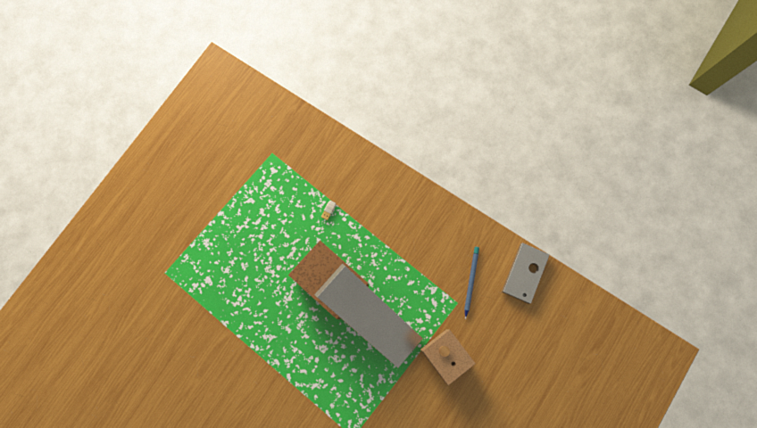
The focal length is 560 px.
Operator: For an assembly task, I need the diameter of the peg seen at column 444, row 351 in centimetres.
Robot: 1.6 centimeters
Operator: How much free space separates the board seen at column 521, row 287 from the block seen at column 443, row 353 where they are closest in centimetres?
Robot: 11.2 centimeters
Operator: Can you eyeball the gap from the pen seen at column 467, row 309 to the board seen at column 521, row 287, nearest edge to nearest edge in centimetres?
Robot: 4.8 centimeters
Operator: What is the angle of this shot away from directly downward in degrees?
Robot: 12 deg
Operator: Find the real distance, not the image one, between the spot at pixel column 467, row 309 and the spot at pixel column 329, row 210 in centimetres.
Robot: 28.4 centimeters
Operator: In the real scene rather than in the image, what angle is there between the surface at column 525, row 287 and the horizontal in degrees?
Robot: 0 deg
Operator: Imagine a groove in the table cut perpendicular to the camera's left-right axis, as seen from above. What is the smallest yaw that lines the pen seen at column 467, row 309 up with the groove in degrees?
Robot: 10 deg
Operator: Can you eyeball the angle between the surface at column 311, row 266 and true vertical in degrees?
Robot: 90 deg
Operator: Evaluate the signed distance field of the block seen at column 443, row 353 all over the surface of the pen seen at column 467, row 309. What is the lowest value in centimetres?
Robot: 3.5 centimeters
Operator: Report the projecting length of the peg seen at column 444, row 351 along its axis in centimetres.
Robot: 0.7 centimeters
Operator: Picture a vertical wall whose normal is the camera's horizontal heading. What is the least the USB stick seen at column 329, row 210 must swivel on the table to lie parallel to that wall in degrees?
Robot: 63 deg
